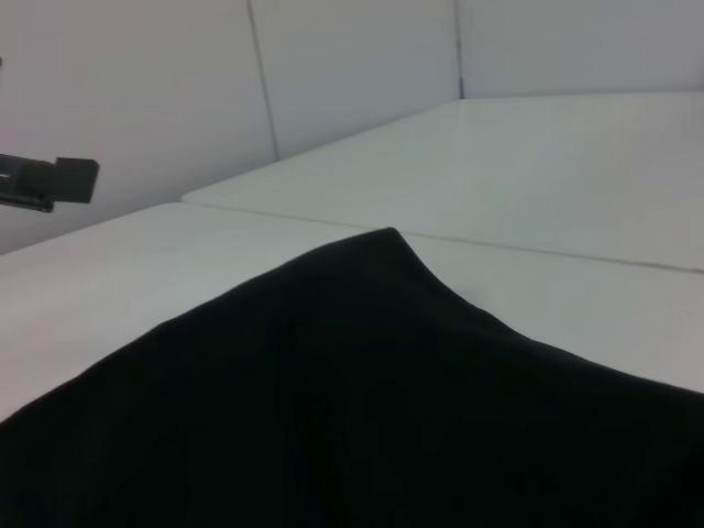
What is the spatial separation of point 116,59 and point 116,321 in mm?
408

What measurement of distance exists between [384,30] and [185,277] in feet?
2.00

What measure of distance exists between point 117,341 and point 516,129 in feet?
1.96

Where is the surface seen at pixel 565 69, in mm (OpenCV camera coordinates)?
(302, -287, 980)

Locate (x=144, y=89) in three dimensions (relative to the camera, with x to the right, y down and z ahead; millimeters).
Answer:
(-247, -204, 774)

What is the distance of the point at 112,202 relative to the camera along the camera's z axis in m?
0.78

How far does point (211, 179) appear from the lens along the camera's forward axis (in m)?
0.85

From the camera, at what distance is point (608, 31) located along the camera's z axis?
91.7cm

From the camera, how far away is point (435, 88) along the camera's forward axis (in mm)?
1079

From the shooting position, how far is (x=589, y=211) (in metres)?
0.52

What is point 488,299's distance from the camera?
397 millimetres

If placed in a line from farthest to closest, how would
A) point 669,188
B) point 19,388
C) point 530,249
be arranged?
point 669,188
point 530,249
point 19,388

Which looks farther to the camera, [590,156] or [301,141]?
[301,141]

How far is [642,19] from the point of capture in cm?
88.0

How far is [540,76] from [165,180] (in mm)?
575

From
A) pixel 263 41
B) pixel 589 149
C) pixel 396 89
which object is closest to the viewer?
pixel 589 149

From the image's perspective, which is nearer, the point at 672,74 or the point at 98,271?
the point at 98,271

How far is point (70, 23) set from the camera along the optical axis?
70.9cm

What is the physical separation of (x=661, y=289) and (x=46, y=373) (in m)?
0.36

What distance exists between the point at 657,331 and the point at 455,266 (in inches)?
5.88

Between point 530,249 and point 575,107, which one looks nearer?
point 530,249

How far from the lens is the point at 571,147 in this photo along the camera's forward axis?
2.359 ft

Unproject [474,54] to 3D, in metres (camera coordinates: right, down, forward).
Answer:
(0.185, -0.340, 1.073)
